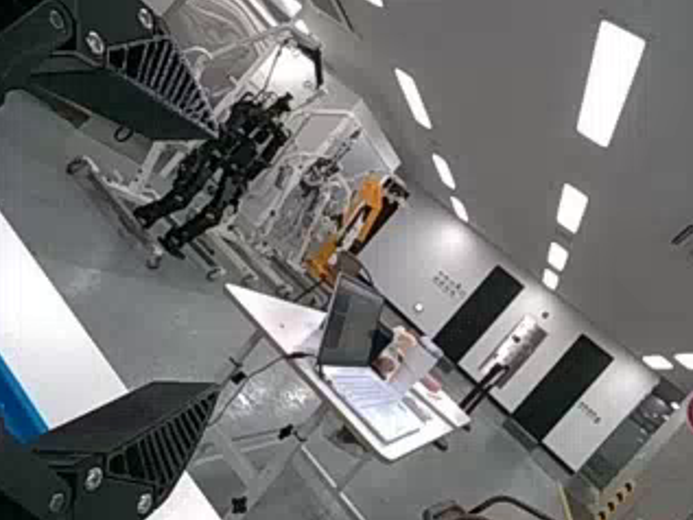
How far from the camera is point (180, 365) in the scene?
2319 mm

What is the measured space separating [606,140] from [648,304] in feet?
10.997

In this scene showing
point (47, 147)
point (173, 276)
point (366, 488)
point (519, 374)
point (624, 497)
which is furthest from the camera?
point (519, 374)

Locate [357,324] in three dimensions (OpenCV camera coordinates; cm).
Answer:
(3.3, 17.8, 131.6)

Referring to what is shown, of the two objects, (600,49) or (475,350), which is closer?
(600,49)

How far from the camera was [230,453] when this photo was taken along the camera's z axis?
125.3 cm

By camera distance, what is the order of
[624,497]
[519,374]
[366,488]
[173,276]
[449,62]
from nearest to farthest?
1. [366,488]
2. [173,276]
3. [449,62]
4. [624,497]
5. [519,374]

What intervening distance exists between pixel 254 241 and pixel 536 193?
3254 mm

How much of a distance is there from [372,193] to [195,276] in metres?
3.568

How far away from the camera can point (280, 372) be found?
3210 millimetres

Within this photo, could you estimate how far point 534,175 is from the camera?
16.448ft

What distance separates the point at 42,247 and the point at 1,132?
4.827 ft

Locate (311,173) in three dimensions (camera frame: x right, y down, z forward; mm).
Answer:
(-306, -781, 4332)

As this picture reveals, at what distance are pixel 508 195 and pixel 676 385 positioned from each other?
5.220 meters

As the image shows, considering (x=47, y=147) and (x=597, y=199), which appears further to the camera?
(x=597, y=199)

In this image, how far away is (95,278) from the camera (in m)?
2.453

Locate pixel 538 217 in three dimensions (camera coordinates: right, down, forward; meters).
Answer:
(2.494, -0.552, 5.949)

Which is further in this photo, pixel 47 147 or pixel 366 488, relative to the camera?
pixel 47 147

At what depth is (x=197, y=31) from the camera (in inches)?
233.13

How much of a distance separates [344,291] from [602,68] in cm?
247.7

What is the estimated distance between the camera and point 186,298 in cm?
302.7

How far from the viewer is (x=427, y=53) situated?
15.012ft

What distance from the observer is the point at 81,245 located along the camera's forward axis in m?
2.660
